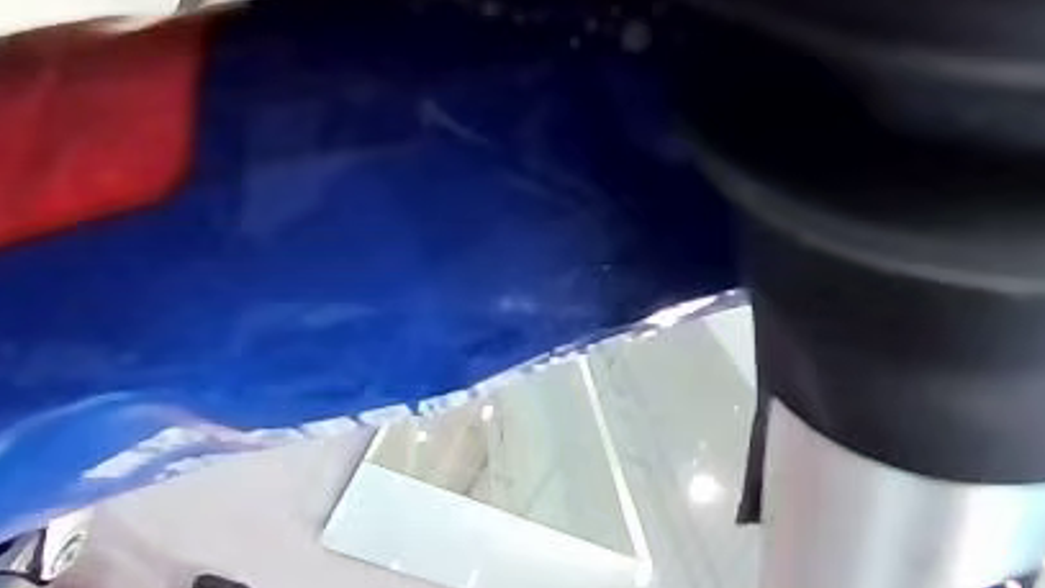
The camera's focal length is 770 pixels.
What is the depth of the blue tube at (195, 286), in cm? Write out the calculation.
Physical span ~ 5.2 cm
Edge pixels: (108, 18), (247, 447)
Span in pixels = sqrt((247 - 108)**2 + (447 - 18)**2) = 451 px
Distance = focal length * physical span / span in pixels = 770 * 5.2 / 451 = 8.9 cm
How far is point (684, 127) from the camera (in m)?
0.074
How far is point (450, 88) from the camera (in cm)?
7.5
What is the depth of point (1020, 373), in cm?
6.5
